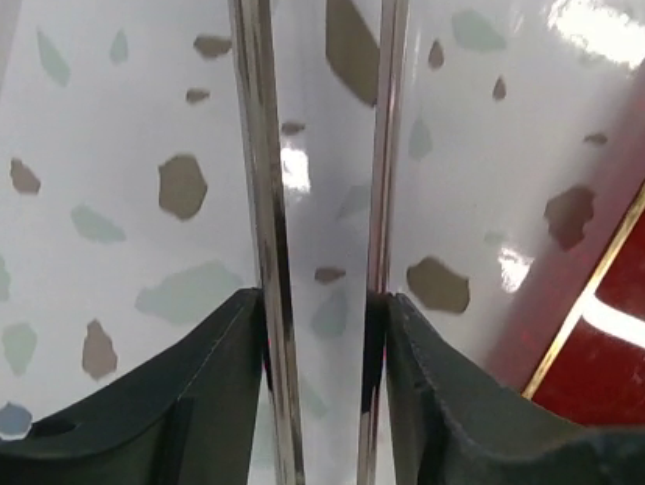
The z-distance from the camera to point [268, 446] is 19.5 cm.
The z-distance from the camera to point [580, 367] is 16.2 cm.
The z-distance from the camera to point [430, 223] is 15.8 cm.
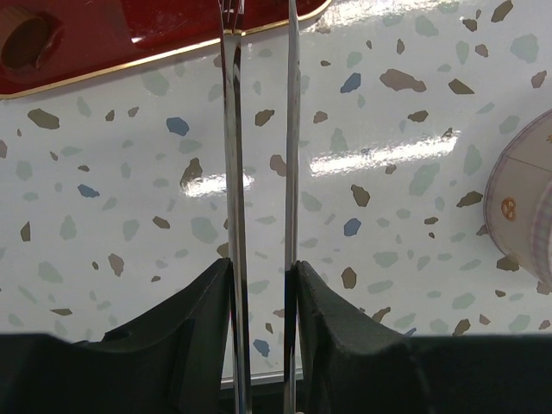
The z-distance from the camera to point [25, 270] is 27.4 cm.
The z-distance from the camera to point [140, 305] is 28.5 cm.
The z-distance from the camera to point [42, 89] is 20.4 cm.
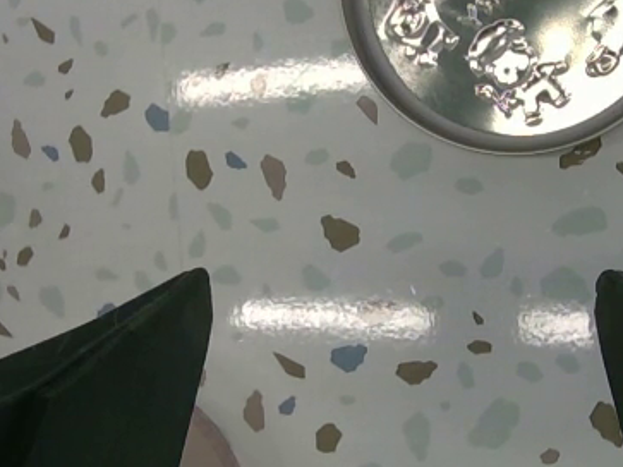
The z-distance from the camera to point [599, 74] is 23.8 cm.
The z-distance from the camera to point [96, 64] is 34.7 cm.
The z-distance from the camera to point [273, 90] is 30.5 cm.
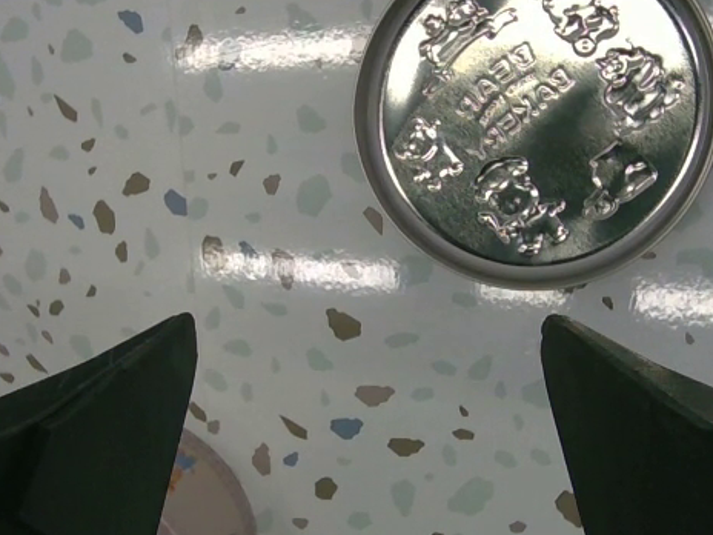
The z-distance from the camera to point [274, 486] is 34.3 cm.
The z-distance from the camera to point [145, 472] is 11.7 cm.
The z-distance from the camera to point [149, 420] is 11.9 cm.
